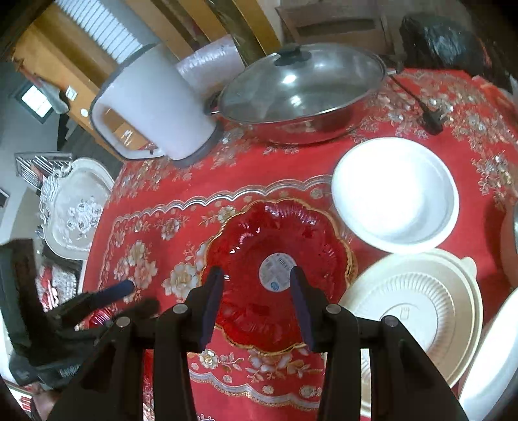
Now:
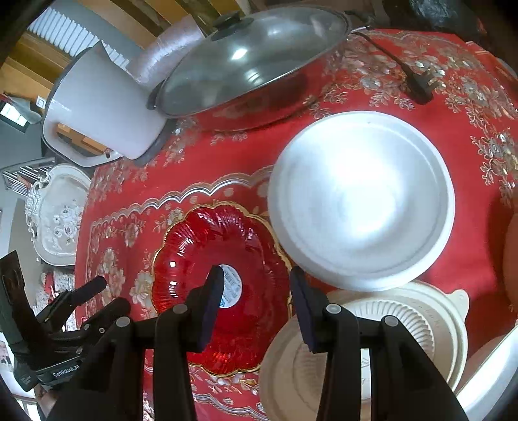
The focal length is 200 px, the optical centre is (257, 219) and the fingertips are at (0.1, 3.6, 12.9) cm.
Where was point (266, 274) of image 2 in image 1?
[324, 256]
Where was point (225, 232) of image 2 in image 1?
[284, 225]
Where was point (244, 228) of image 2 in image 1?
[306, 219]
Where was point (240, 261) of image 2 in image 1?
[296, 249]
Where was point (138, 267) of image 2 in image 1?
[176, 259]
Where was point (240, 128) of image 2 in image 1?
[293, 142]
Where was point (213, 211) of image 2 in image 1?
[275, 206]
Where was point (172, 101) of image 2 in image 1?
[232, 110]
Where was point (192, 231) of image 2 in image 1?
[253, 222]
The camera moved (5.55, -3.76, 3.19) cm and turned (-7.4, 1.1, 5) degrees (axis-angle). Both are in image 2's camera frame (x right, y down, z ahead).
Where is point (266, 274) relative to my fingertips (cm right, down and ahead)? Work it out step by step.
In image 1: (324, 256)
Lens distortion: too large to triangulate
Depth by eye ≈ 17.0 cm
Right of the camera = (x - centre x) · depth / focal length = (266 - 257) · 17.0 / 200 = 0.8 cm
Down from the camera = (y - centre y) · depth / focal length = (274 - 219) · 17.0 / 200 = 4.7 cm
From the fingertips = (right, down, depth) - fingertips = (0.8, 4.7, 17.0) - (0.1, 3.6, 12.9) = (0.7, 1.1, 4.1) cm
Between the fingers? no
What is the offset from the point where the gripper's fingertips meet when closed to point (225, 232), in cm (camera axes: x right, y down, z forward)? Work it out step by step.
In image 1: (284, 225)
Lens distortion: small
Without the rotation = (284, 225) rotated by (7.4, -1.1, -5) degrees = (280, 197)
Disparity in x = 280 - 225 = 55 px
Pixels from centre = 280 - 257 = 23 px
Depth = (focal length · move right - pixels from centre · move ahead) / disparity = (200 · 5.55 - 23 · 3.19) / 55 = (1110 - 73.37) / 55 = 1036.63 / 55 = 18.8 cm
Right of the camera = (x - centre x) · depth / focal length = (225 - 257) · 18.8 / 200 = -3.0 cm
Down from the camera = (y - centre y) · depth / focal length = (232 - 219) · 18.8 / 200 = 1.2 cm
From the fingertips = (right, down, depth) - fingertips = (-3.0, 1.2, 18.8) - (0.1, 3.6, 12.9) = (-3.1, -2.4, 5.9) cm
Between the fingers? no
